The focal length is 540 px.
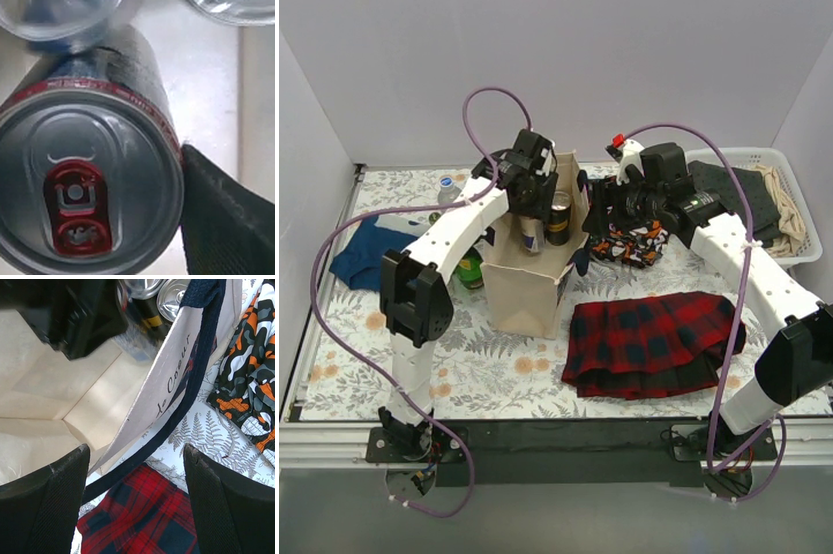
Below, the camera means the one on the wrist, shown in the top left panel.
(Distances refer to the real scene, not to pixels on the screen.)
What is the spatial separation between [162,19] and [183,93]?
0.043m

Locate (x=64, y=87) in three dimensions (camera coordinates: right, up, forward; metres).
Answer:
(-0.016, 0.011, 0.119)

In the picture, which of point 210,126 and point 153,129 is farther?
point 210,126

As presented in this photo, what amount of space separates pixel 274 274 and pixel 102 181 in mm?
58

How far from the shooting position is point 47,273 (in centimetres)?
13.1

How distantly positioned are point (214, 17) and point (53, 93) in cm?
5.3

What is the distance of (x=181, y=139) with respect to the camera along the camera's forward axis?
1.013ft

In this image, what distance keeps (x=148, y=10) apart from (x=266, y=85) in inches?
2.94

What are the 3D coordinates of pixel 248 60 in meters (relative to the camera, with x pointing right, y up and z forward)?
(0.059, 0.042, 0.292)

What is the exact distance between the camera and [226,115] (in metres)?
0.305

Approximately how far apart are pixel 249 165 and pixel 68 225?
0.202 meters

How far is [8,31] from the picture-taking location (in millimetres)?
141

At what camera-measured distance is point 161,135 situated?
0.122 m

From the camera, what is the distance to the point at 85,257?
0.430ft

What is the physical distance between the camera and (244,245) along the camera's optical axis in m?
0.086

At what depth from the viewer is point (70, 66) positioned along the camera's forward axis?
0.441 ft

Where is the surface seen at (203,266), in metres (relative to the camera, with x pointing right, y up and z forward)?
(0.013, -0.026, 0.113)

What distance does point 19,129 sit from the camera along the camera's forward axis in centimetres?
12.1

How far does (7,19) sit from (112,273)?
0.230 ft

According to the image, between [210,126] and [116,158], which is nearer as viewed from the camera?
[116,158]
